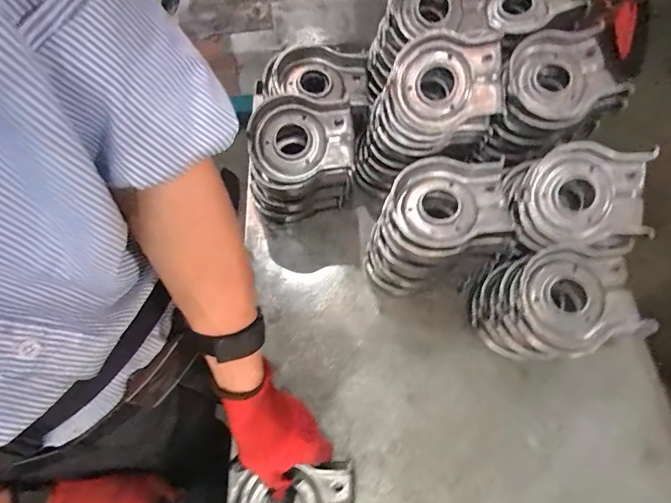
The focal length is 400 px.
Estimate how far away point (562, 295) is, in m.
0.403
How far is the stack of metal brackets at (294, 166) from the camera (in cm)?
52.6
